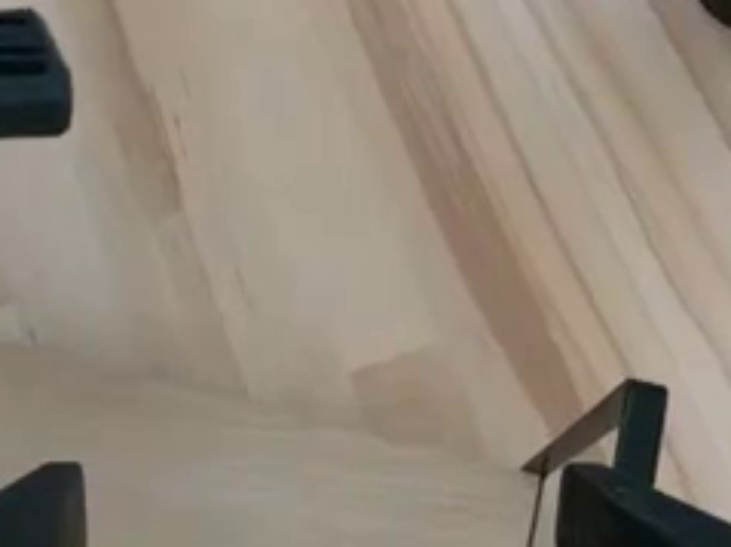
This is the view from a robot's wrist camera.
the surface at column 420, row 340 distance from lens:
18.1 inches
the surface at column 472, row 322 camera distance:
18.3 inches
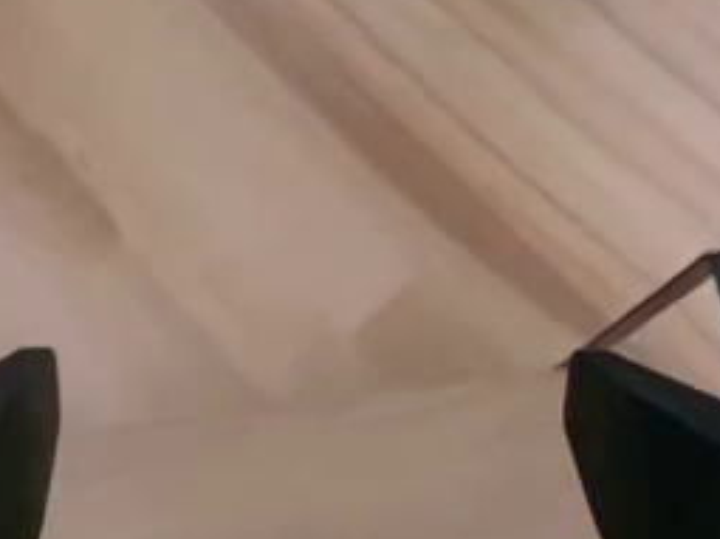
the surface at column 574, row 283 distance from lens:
17.0 inches
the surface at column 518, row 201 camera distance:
17.4 inches
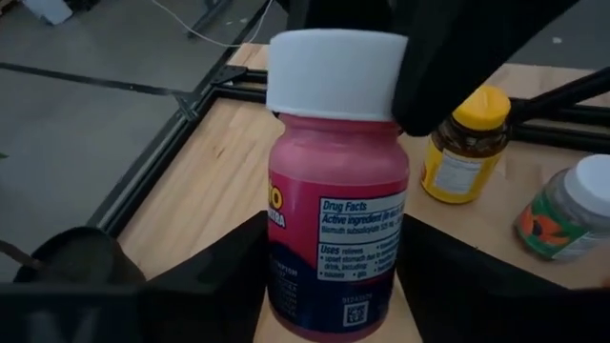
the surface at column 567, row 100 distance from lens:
14.9 inches
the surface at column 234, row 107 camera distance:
24.0 inches
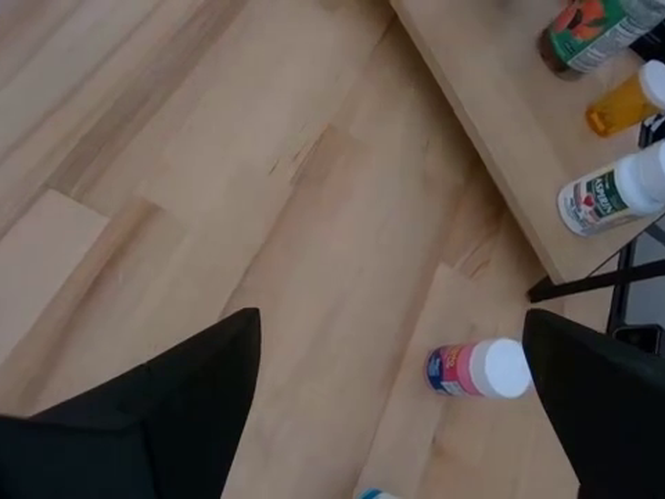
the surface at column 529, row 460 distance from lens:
14.3 inches
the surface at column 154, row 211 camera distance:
12.4 inches
